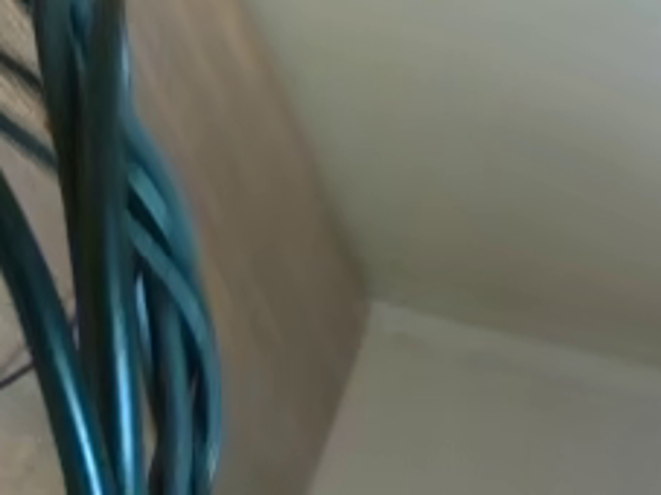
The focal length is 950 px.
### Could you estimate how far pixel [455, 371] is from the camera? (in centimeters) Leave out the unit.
93.9

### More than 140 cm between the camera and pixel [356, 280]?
nope

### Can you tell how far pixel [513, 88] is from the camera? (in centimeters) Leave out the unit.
60.6

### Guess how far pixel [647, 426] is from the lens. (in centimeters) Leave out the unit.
87.4

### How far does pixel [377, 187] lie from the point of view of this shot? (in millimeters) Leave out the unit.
764

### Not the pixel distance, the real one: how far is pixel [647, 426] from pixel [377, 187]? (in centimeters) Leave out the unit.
32.2

